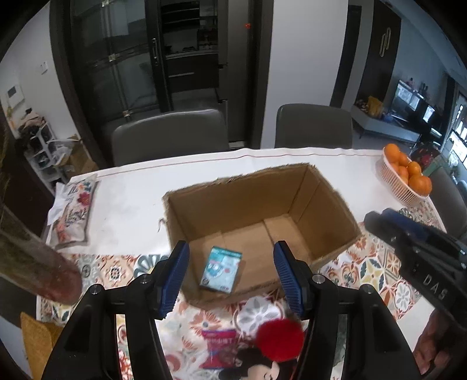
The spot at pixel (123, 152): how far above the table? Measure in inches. roughly 1.4 inches
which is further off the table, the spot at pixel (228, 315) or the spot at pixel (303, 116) the spot at pixel (303, 116)
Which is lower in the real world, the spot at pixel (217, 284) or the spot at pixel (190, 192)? the spot at pixel (217, 284)
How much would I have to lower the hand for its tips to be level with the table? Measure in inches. roughly 8.3 inches
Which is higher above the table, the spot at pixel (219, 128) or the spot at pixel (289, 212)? the spot at pixel (219, 128)
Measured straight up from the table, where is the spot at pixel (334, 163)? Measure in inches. roughly 0.0 inches
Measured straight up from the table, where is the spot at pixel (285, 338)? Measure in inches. roughly 2.2 inches
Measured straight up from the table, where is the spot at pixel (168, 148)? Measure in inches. roughly 0.6 inches
